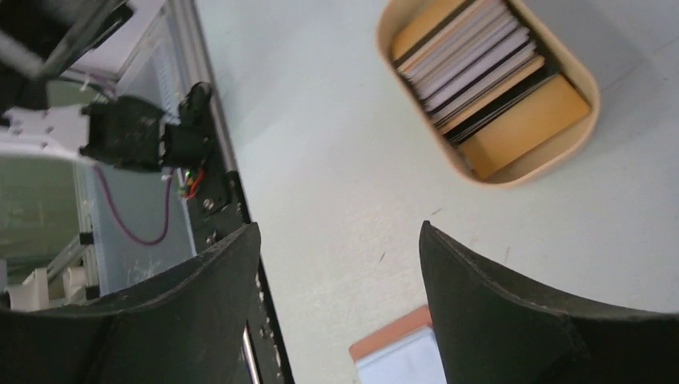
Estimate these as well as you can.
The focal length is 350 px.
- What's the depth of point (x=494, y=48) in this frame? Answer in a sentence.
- Point (x=494, y=48) lies at roughly 9.8 inches from the camera.
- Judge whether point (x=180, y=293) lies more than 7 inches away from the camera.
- No.
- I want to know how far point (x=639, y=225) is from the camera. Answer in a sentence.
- From the viewpoint of this photo, point (x=639, y=225) is 8.8 inches away.
